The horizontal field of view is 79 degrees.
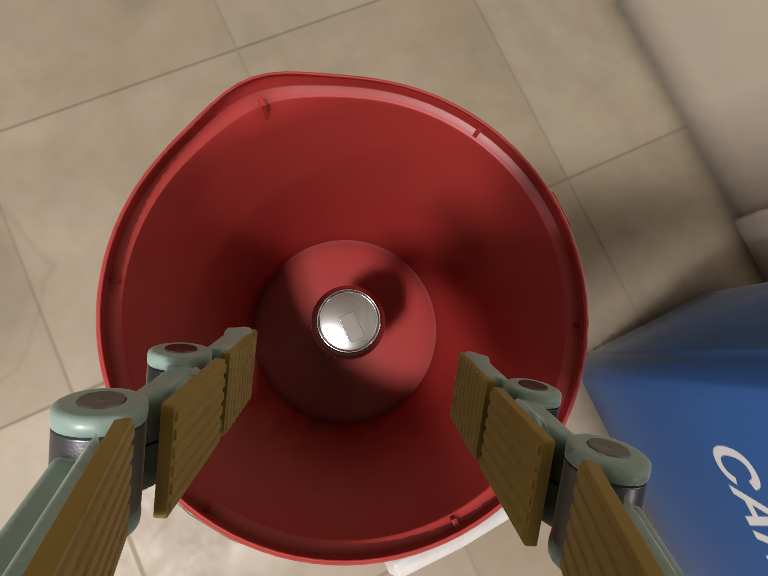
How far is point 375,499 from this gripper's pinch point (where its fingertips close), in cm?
14.8

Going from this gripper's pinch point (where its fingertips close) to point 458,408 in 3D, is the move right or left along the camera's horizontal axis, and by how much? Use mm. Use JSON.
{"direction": "right", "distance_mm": 45}

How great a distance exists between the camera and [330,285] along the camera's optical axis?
52.4 centimetres

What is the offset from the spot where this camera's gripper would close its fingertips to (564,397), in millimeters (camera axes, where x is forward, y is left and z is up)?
(82, -119, -22)

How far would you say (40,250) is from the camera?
0.503 meters

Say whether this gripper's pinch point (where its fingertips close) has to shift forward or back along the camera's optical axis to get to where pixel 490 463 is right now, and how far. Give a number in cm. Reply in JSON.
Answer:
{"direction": "back", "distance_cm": 3.2}

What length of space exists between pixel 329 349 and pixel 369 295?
0.058 metres

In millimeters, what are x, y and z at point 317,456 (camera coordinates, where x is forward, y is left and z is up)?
(387, 55, -140)

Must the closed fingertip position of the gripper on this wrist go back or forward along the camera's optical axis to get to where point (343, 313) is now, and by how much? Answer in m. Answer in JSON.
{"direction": "forward", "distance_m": 0.207}

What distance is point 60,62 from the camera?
53.6 cm

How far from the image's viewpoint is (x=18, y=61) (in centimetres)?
53.1

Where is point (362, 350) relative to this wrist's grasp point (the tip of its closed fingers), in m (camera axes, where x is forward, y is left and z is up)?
(0.207, 0.007, -0.011)

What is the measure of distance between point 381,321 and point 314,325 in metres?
0.058

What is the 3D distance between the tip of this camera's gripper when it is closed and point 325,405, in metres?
0.325

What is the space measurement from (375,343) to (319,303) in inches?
2.37

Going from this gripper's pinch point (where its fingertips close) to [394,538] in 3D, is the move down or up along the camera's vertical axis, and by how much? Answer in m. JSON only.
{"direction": "down", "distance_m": 0.096}

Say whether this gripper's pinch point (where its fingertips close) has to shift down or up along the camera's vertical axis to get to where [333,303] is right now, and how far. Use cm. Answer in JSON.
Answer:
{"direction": "up", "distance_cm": 2.9}

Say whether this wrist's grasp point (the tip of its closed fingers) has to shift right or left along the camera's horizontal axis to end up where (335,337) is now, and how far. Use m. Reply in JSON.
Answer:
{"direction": "left", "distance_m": 0.030}

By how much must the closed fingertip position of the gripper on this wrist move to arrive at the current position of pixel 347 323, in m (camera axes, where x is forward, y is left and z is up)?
(0.205, 0.020, 0.012)

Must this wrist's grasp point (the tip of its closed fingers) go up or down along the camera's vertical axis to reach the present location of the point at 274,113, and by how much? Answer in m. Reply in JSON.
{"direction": "up", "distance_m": 0.153}
